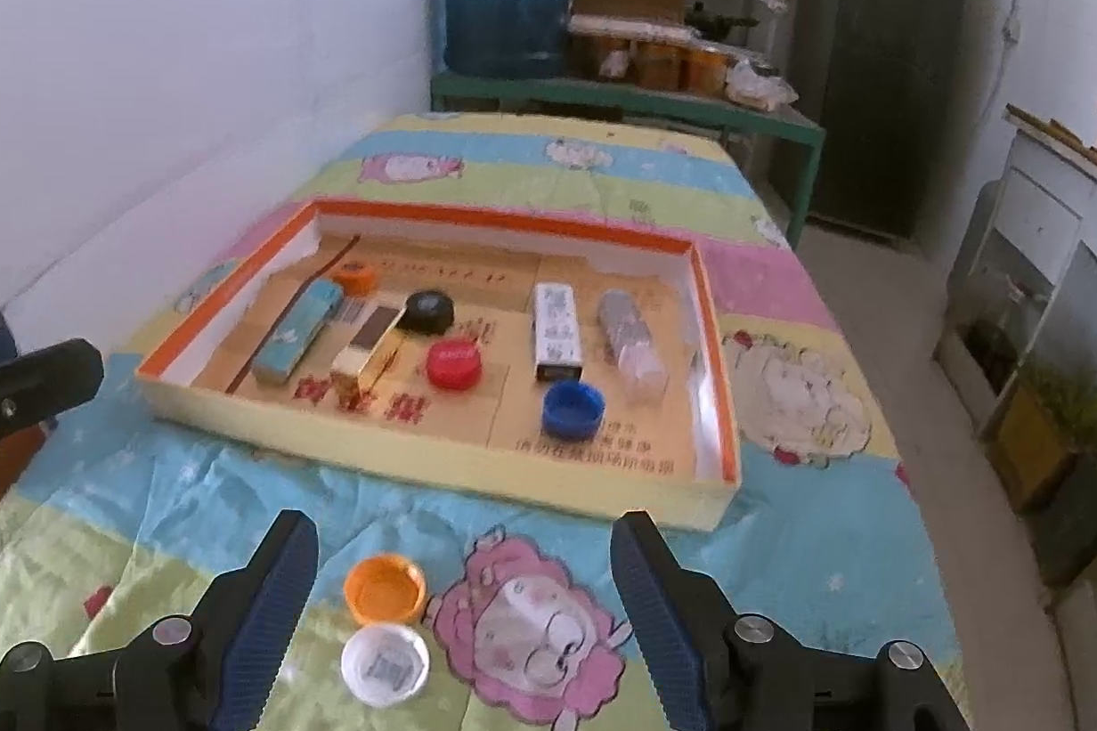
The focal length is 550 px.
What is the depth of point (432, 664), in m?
0.180
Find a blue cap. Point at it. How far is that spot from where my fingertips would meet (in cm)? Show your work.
Where the fingertips would meet: pixel (473, 526), depth ≈ 12.9 cm
Blue cap: pixel (574, 406), depth ≈ 27.6 cm
Forward = object depth - fingertip depth = 27.6 - 12.9 = 14.7 cm
Right of the fingertips ≈ 5.2 cm
Down from the fingertips ≈ -2.1 cm
Straight-line distance = √(forward² + right² + down²) = √(14.7² + 5.2² + (-2.1)²) = 15.7 cm
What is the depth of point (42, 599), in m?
0.180
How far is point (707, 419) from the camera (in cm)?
26.3
